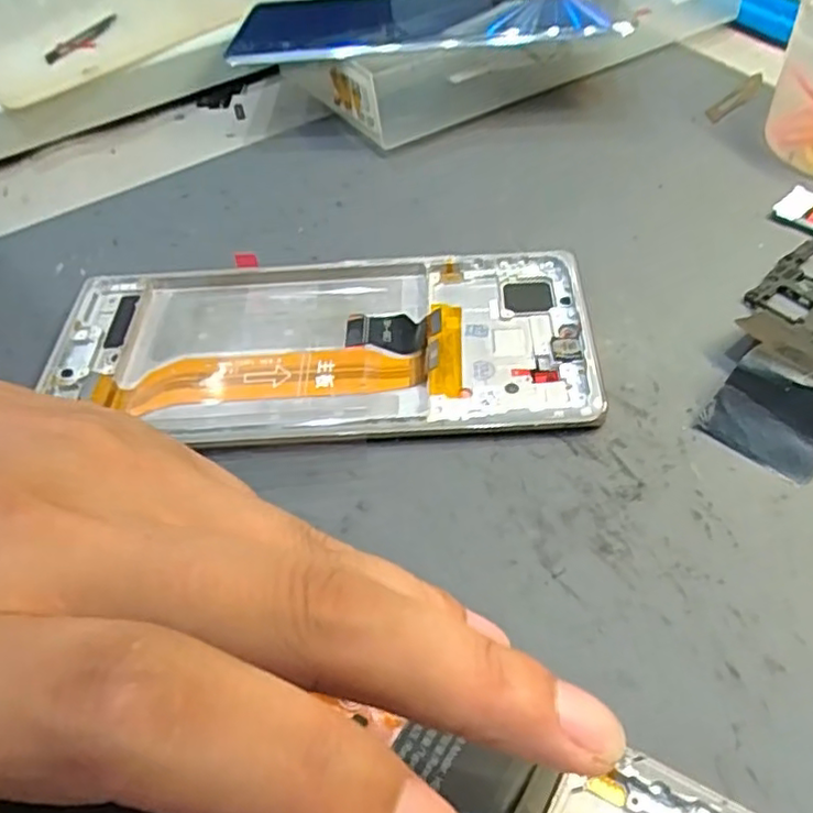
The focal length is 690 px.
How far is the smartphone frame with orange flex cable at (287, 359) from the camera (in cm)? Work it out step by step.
Edges: (39, 377), (595, 348)
Real size ≈ 16.5 cm
Size in the image = √((595 − 39)² + (377 − 348)²) = 557 px
Depth = focal length × real size / size in the image = 690 × 16.5 / 557 = 20.4 cm
